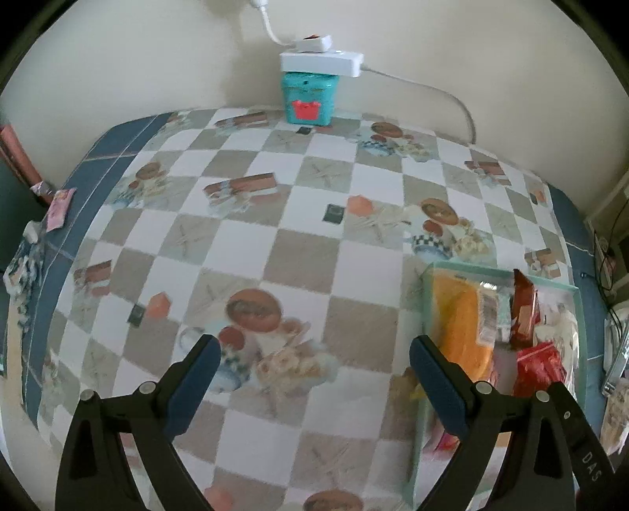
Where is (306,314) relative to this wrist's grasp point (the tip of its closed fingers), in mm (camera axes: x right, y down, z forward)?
(-5, 4, 77)

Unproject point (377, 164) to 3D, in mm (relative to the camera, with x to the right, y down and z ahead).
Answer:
(85, -139, 289)

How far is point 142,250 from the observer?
0.233 metres

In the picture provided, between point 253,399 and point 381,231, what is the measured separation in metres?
0.203

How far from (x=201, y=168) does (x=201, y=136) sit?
0.091 m

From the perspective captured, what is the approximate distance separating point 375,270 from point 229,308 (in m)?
0.140

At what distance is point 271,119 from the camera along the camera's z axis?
1.111ft

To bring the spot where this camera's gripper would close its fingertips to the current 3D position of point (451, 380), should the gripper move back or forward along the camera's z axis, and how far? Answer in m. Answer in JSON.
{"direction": "back", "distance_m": 0.060}

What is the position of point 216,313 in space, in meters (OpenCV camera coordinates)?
(-0.089, 0.039, 0.206)

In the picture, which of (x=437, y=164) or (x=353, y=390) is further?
(x=437, y=164)

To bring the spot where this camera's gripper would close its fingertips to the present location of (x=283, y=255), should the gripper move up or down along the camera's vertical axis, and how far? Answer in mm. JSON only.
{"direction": "up", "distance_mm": 49}

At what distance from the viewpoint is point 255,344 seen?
196 mm

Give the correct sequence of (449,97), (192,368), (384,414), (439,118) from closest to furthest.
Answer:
(192,368) < (384,414) < (449,97) < (439,118)

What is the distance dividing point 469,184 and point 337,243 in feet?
0.773

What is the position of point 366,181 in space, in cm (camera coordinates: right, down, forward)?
(6.5, -10.7, 27.5)

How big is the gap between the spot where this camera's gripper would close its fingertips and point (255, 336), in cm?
8.7

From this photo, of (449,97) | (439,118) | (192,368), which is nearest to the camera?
(192,368)

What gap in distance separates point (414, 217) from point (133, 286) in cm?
32.8

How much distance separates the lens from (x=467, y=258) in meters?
0.233

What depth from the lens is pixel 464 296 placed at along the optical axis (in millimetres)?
150

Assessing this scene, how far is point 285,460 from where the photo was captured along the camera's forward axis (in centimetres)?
15.3

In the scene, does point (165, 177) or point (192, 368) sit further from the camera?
point (165, 177)

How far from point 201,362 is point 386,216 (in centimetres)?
23.1

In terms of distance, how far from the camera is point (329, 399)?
17.7cm

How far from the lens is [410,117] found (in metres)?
0.333

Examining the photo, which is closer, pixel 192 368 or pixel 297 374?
pixel 192 368

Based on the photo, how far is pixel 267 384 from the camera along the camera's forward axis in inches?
7.15
